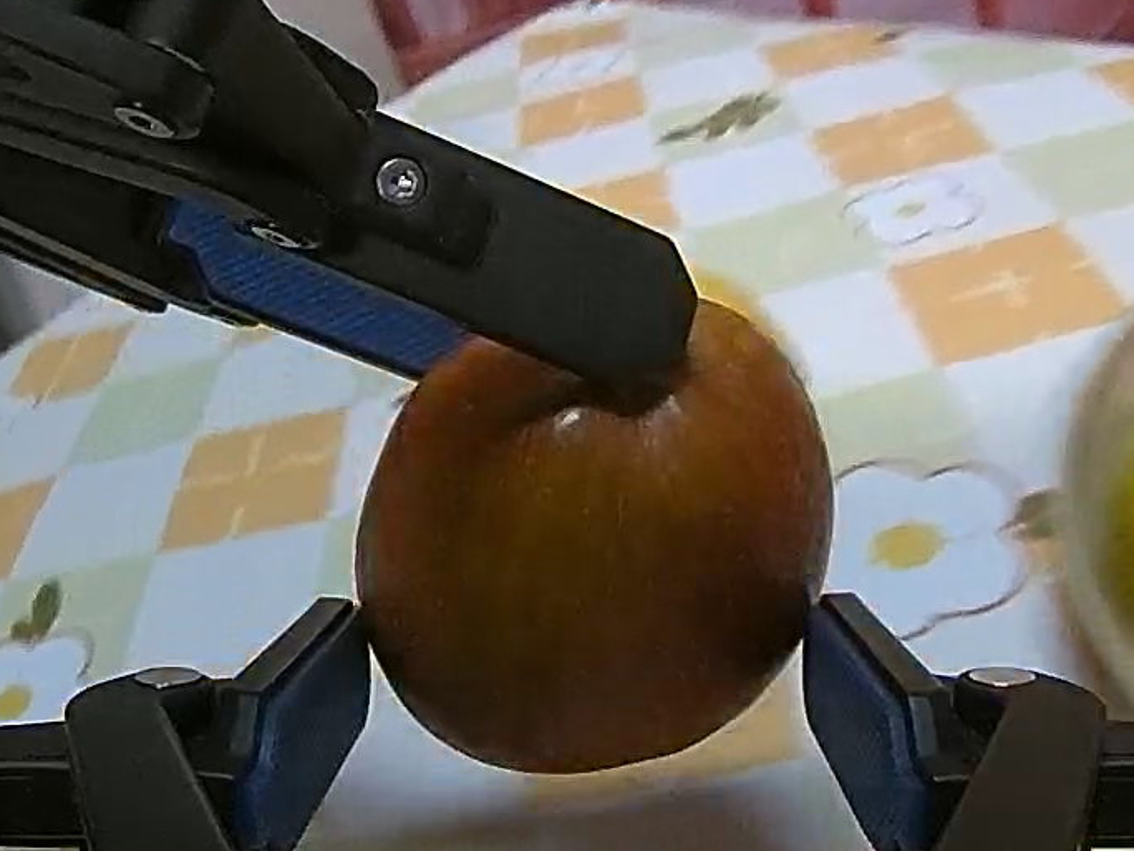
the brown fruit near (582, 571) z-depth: 124 mm.
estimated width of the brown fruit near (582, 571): 54 mm.
